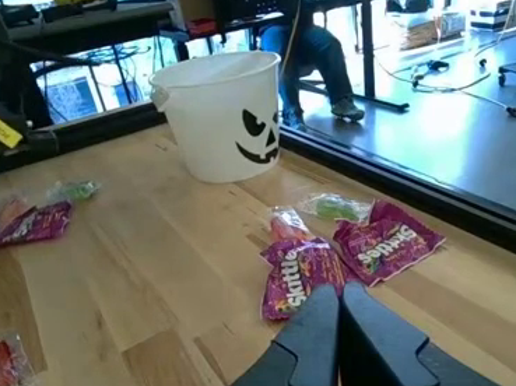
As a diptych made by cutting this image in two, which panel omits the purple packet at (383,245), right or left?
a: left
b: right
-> a
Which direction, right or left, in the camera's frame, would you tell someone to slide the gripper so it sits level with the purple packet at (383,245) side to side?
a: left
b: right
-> b
